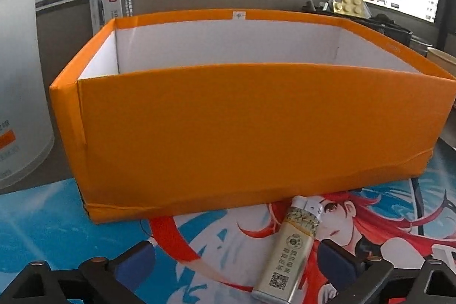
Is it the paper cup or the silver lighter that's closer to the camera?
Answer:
Should be the silver lighter.
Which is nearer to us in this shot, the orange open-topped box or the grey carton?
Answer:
The orange open-topped box is the nearer one.
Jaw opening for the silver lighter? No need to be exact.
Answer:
Approximately 2cm.
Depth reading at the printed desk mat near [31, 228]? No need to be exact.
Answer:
Around 16cm.
